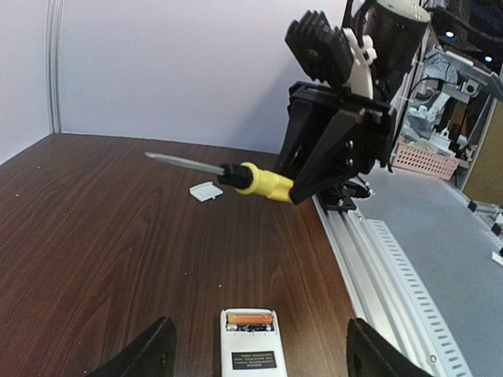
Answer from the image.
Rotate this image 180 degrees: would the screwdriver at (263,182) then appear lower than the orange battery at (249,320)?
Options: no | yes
yes
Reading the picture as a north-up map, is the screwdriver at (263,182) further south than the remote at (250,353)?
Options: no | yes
no
